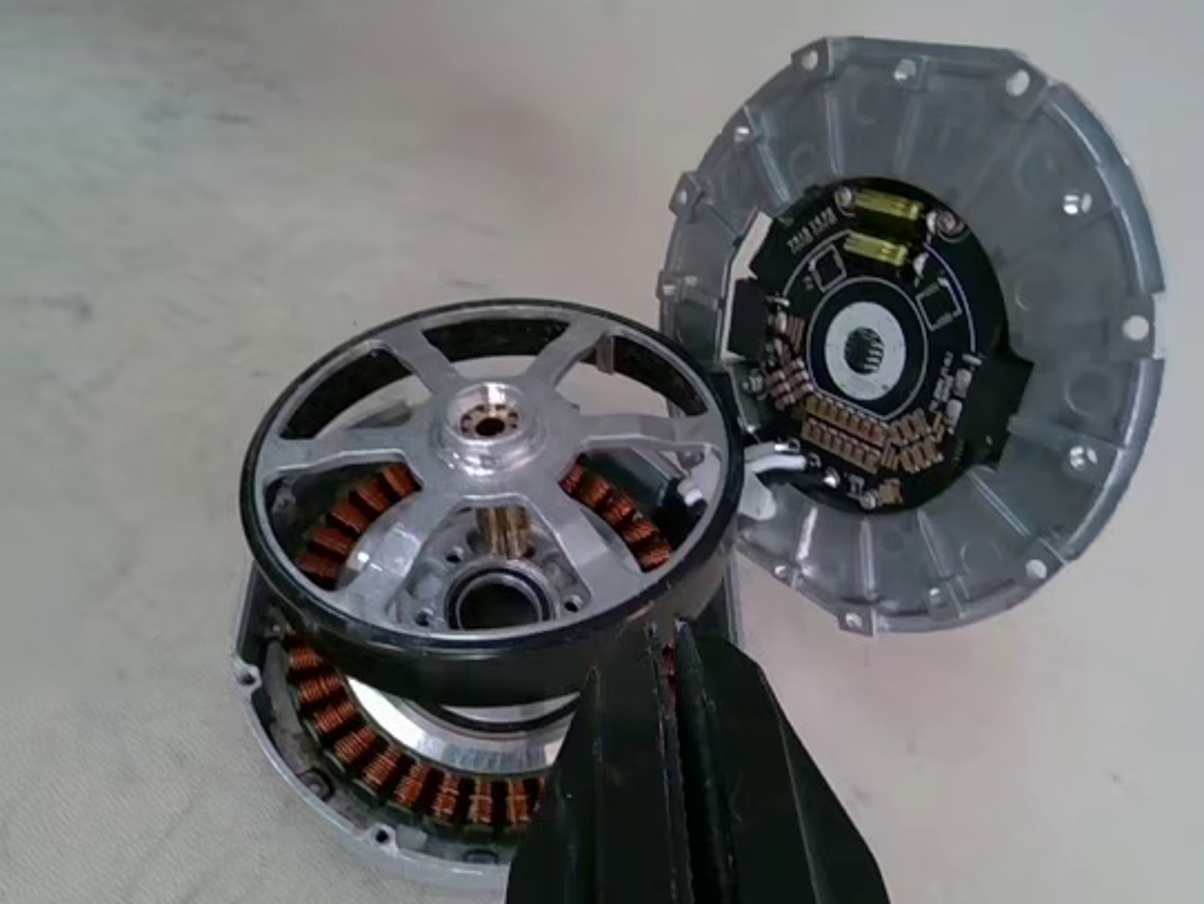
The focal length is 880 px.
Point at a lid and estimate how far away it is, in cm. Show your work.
Location: (914, 267)
Edge pixels: (823, 40), (1020, 599)
Size in the image = √((1020 − 823)² + (599 − 40)²) = 593 px
True size ≈ 8.4 cm
Depth = focal length × true size / size in the image = 880 × 8.4 / 593 = 12.5 cm
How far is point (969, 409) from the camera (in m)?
0.13
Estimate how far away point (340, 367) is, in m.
0.14
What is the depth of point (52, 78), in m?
0.24
